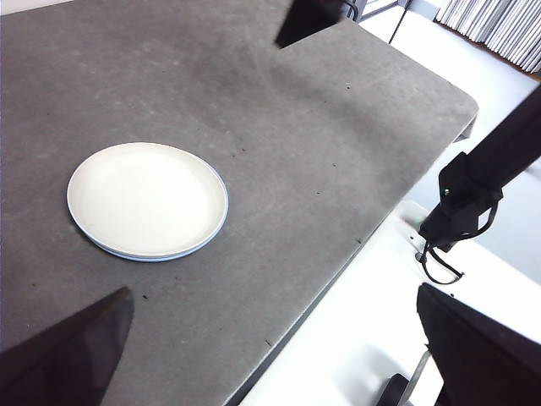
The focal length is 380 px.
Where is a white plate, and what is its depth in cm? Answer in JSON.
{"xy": [144, 199], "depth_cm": 54.2}
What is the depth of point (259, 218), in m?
0.578
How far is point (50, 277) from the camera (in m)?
0.453
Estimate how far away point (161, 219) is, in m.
0.527
